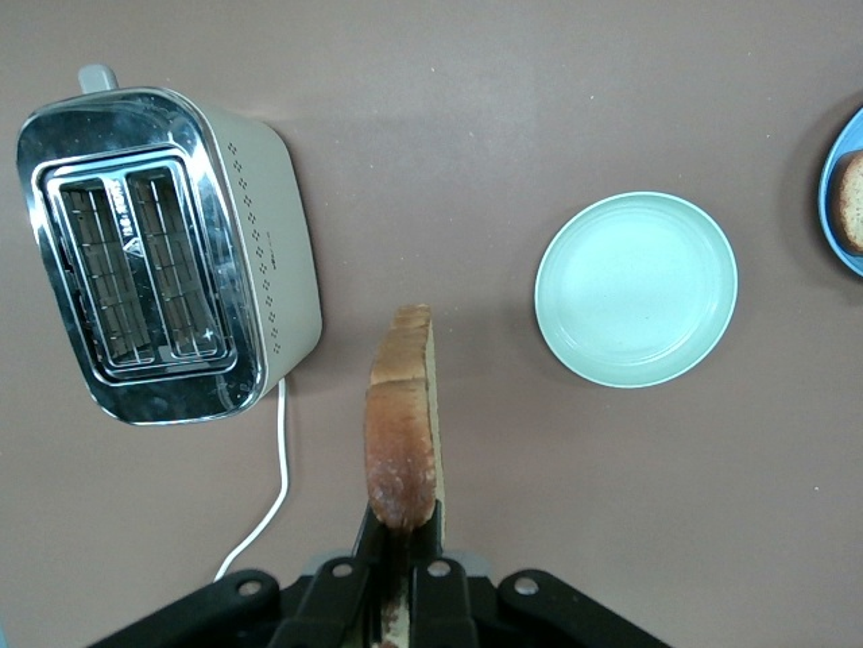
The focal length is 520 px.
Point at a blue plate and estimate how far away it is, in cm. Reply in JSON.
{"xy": [637, 277], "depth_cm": 53.4}
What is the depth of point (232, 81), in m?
0.520
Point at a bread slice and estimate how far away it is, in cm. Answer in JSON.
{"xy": [402, 448], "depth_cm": 13.4}
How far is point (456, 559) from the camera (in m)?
0.123
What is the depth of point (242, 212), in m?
0.389
